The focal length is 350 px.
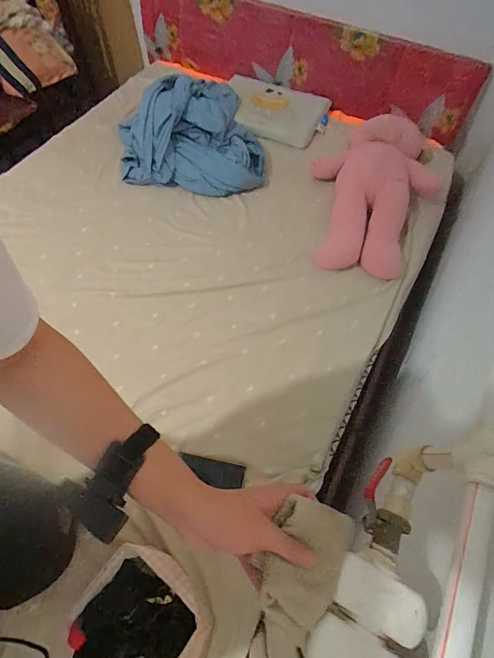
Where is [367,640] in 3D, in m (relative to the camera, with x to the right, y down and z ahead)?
(0.118, 0.304, 0.343)

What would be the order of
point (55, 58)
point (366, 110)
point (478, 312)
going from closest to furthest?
point (478, 312) → point (366, 110) → point (55, 58)

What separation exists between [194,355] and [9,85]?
1876 millimetres

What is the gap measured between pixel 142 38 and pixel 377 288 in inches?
78.10

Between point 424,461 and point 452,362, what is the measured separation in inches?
21.26

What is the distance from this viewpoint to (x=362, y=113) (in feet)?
5.25

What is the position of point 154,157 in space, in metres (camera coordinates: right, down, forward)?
(-0.351, -0.652, 1.337)

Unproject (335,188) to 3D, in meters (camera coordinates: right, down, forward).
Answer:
(0.320, -0.507, 1.273)

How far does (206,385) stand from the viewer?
942mm

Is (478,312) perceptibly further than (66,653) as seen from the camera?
Yes

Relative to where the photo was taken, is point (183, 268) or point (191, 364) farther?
point (183, 268)

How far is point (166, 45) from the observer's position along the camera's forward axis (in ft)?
5.99

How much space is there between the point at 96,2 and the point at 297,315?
91.72 inches

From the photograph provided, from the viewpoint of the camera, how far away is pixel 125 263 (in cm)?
115.3

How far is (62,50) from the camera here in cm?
198.5

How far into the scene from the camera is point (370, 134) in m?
1.28

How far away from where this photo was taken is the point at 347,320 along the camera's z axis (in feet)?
3.36

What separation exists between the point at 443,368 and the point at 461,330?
0.405 ft

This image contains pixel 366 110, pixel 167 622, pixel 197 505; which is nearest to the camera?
pixel 197 505

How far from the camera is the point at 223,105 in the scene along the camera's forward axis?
140.3cm

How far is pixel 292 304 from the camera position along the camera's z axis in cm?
106.5

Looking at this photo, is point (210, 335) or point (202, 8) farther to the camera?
point (202, 8)

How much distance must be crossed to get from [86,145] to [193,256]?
727mm
